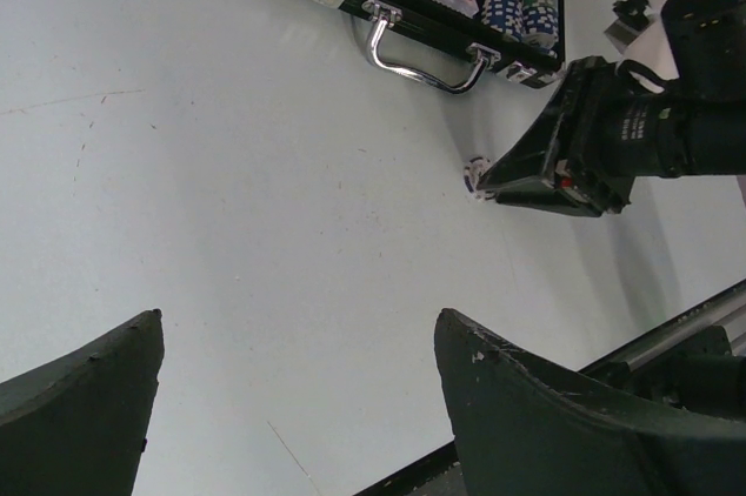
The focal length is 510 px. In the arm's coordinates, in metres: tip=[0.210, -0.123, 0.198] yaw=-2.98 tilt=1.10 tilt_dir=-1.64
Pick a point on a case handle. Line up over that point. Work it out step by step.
Case handle: pixel (387, 15)
Spot straight below the gripper: (176, 335)
Offset right in the picture ≈ 0.147 m
Offset up in the picture ≈ 0.247 m
Picture right, in the arm's axes = (cos(yaw), sin(yaw)) = (cos(-2.98), sin(-2.98)) = (-0.987, -0.161)
Picture up, in the arm's axes = (-sin(yaw), cos(yaw)) = (0.161, -0.987)
Move = offset right × picture right + offset up × picture up = 0.147 × (-0.987, -0.161) + 0.247 × (0.161, -0.987) = (-0.105, -0.267) m
New position = tip + move = (0.210, -0.123) + (-0.105, -0.267) = (0.105, -0.390) m
Length of the move = √((-0.105)² + (-0.267)²) = 0.287 m
Already lined up (within 0.02 m)? 0.287 ≥ 0.02, so no
